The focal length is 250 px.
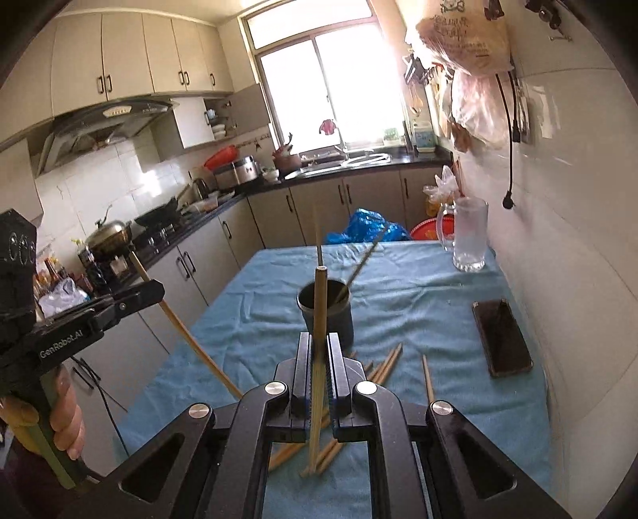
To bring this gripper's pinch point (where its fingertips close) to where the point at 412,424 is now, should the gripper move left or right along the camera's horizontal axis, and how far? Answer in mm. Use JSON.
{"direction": "right", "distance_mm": 29}

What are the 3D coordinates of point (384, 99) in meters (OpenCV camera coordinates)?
(0.567, -1.435, 1.551)

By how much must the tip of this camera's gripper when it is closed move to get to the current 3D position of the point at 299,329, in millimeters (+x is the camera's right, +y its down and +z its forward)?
(-30, 66, 332)

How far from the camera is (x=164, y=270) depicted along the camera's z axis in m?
1.05

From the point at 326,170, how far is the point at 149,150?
136.3 cm

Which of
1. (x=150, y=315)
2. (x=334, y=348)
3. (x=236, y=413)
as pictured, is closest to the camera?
(x=236, y=413)

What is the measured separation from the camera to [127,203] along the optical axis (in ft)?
4.07

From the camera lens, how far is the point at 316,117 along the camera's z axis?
1.81m

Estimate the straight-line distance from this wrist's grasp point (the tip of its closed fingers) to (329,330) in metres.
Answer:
0.24

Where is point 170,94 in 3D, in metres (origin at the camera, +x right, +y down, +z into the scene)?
(-0.971, -1.225, 1.092)

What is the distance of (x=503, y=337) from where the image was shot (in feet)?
1.00

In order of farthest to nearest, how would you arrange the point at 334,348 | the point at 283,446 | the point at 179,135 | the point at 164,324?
the point at 179,135
the point at 164,324
the point at 283,446
the point at 334,348

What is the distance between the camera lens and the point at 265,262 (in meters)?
0.74

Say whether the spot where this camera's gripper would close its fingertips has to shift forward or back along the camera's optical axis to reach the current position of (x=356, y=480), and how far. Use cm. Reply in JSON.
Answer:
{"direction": "forward", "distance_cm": 8.2}

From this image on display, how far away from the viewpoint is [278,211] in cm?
172.1

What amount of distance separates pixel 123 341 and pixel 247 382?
84.3 centimetres

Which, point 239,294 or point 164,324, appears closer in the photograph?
point 239,294

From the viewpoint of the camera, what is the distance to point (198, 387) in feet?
1.25

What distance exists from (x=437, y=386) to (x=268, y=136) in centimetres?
222.4

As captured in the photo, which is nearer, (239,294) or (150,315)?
(239,294)

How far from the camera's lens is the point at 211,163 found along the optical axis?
1.85 m

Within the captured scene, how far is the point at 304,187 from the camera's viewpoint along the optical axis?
156.0 centimetres

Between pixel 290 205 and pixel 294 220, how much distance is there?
4.68 inches

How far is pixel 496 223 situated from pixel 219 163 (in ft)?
6.72

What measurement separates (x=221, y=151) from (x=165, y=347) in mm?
1652

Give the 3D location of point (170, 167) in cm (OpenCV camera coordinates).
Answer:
(-115.7, -87.4, 157.6)
